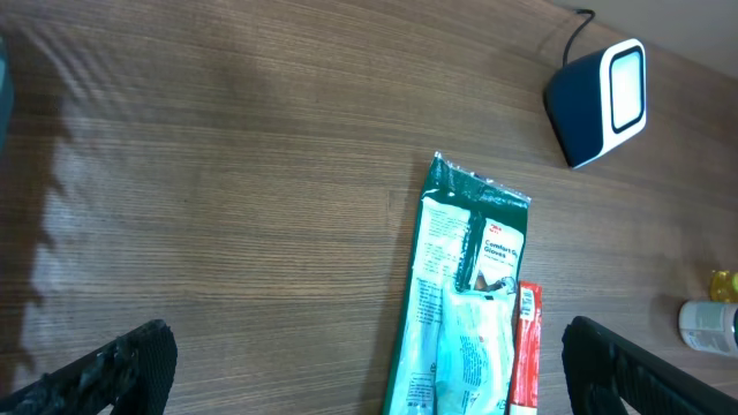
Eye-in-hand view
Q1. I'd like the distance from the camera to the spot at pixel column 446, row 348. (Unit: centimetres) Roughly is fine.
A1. 32 cm

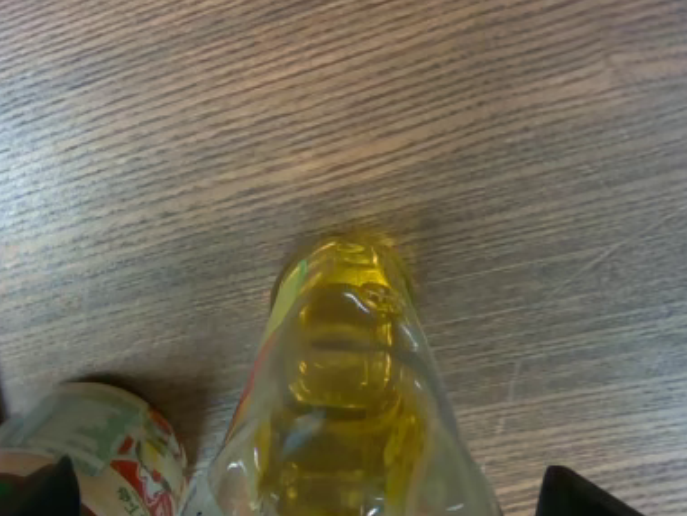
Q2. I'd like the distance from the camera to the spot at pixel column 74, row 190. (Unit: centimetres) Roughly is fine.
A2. 18 cm

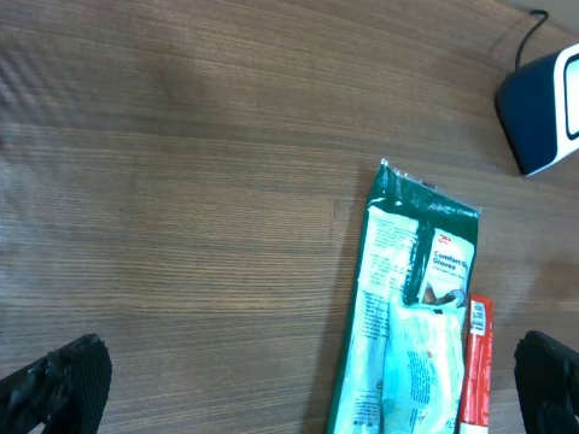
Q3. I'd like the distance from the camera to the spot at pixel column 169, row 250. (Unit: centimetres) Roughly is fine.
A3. 30 cm

